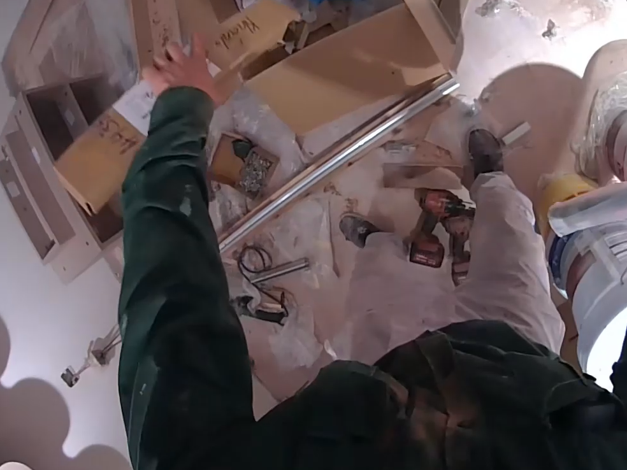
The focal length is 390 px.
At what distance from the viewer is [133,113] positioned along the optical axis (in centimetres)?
45.9

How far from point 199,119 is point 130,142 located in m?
0.104

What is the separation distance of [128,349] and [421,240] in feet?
3.527

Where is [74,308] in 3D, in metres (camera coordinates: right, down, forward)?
(-0.870, 0.252, 1.206)

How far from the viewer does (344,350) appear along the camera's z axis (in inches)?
24.51

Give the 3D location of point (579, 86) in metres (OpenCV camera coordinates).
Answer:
(0.759, -0.448, 0.895)

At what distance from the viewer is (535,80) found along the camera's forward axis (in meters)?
0.950

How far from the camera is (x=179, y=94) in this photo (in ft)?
1.396

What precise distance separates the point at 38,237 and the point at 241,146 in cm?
77.8

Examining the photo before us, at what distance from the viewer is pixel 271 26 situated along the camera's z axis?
1.831 feet

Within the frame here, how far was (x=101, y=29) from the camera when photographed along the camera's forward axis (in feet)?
3.949

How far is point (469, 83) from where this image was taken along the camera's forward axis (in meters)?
1.008

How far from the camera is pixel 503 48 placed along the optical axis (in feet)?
3.076

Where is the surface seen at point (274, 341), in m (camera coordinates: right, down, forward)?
(-0.174, 0.447, 1.615)

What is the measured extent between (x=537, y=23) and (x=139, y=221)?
110.0cm

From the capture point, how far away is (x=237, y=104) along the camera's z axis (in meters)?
1.242

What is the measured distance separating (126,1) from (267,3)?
0.899 meters
